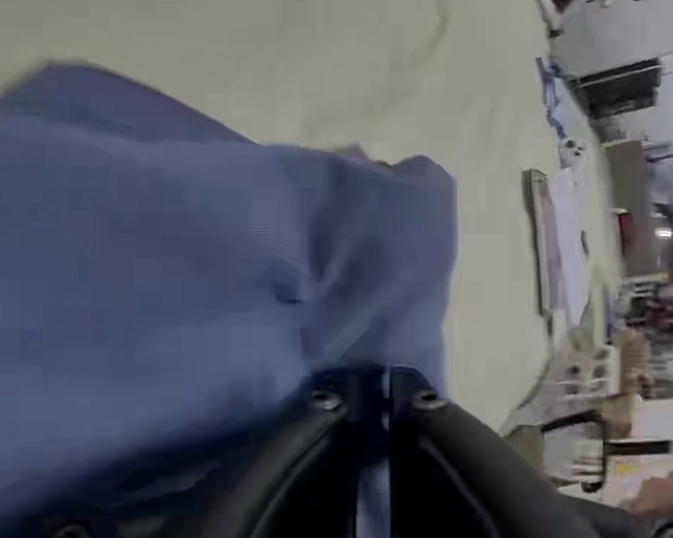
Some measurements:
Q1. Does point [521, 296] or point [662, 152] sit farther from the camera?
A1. Point [662, 152].

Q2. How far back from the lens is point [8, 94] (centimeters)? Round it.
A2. 8 cm.

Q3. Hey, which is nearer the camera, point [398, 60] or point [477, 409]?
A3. Point [398, 60].

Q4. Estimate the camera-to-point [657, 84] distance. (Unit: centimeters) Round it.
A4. 472 cm.

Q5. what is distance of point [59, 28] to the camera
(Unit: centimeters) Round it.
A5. 8 cm.

